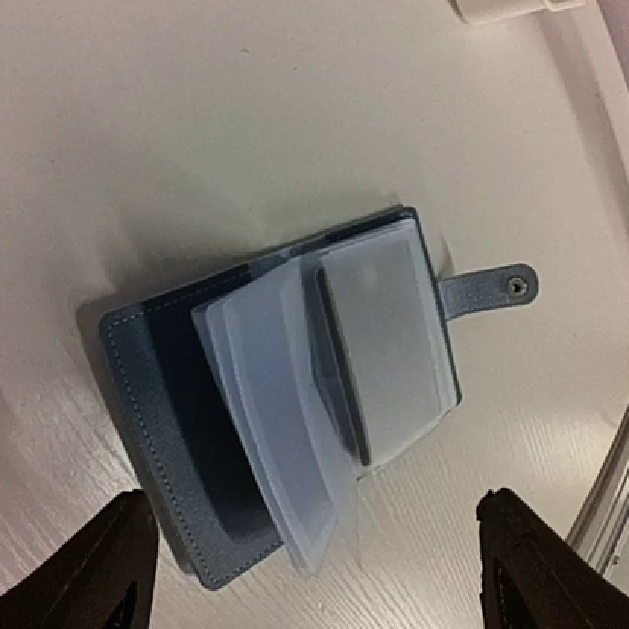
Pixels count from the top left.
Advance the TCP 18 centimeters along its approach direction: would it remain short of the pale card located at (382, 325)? no
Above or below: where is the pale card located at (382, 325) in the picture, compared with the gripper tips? above
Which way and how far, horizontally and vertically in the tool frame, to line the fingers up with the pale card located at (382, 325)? 2.8 centimeters right, 3.1 centimeters down
